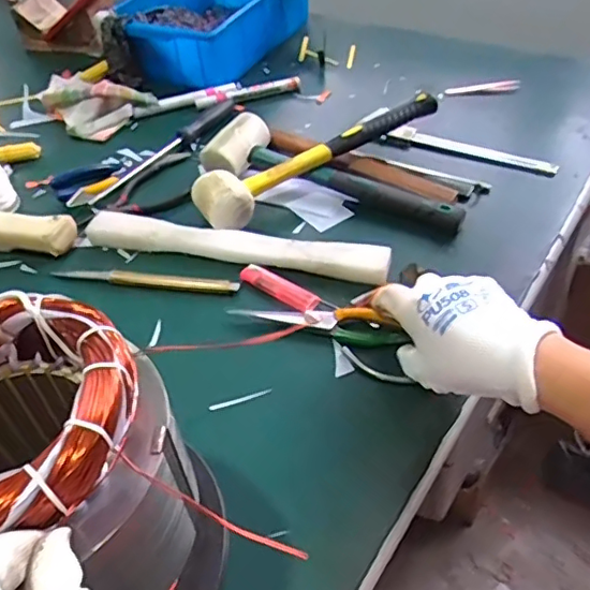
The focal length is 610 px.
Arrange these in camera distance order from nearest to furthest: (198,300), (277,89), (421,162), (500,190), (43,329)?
(43,329) → (198,300) → (500,190) → (421,162) → (277,89)

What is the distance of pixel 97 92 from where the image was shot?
78.9cm

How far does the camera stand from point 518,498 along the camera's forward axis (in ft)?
3.98

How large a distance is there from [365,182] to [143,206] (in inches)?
9.34

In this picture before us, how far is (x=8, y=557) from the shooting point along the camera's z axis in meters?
0.22

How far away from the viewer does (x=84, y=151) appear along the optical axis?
0.76m

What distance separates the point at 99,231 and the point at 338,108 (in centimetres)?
36.6

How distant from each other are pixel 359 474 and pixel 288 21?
73.8 cm

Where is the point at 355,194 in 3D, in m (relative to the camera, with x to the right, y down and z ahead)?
(0.062, -0.103, 0.628)

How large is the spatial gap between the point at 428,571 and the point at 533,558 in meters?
0.20

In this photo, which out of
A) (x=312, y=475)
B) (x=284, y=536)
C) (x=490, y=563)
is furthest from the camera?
(x=490, y=563)

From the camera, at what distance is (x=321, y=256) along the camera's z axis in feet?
1.82

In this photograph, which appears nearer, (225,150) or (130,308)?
(130,308)

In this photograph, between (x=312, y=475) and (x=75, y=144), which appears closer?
(x=312, y=475)

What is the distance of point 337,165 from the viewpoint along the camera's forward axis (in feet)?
2.15

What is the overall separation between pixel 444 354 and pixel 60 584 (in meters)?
0.26

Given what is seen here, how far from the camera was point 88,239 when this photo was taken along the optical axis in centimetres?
62.1

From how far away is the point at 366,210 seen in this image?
2.054 ft

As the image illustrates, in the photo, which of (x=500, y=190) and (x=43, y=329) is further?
(x=500, y=190)

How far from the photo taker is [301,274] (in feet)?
1.85

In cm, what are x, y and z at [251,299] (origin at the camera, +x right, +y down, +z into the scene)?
(-3.9, 0.4, 54.5)

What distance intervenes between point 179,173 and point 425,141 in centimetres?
28.8

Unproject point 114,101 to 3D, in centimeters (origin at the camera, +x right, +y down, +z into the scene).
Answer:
(-23.4, -25.1, 79.0)
